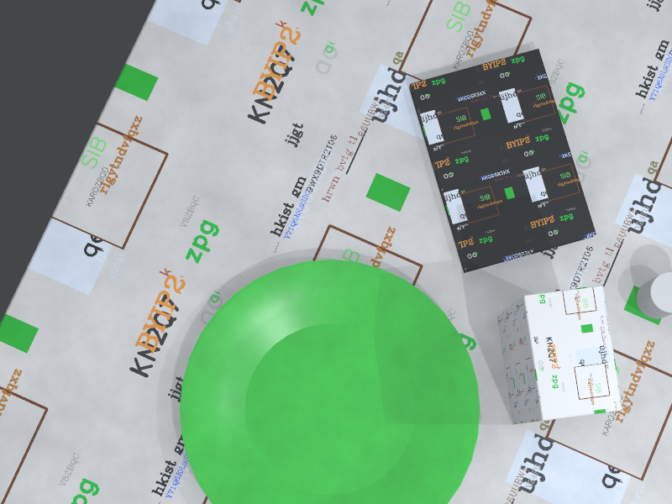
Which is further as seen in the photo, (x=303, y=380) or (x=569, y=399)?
(x=303, y=380)

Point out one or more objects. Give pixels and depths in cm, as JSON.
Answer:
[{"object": "box", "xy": [559, 355], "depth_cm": 102.3}, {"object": "plate", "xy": [329, 392], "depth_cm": 118.8}]

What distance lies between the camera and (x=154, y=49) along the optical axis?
123.5cm

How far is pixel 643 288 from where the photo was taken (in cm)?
118.4

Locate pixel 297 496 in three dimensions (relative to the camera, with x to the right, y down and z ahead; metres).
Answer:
(-0.033, 0.208, 1.174)

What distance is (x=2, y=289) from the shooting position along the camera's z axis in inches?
82.83

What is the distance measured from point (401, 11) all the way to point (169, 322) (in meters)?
0.35

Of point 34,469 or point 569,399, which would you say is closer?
point 569,399

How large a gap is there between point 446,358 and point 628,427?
16.9 cm

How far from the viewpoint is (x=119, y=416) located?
3.902 feet

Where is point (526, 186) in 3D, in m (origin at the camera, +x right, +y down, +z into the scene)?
(0.166, -0.057, 1.202)

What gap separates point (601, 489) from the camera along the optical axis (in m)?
1.18

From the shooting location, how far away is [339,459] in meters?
1.18

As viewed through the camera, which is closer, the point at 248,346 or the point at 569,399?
the point at 569,399

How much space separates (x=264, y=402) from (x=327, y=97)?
276 millimetres

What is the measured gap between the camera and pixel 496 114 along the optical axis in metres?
1.21

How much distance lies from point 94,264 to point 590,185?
44.1 cm

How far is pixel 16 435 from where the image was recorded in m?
1.19
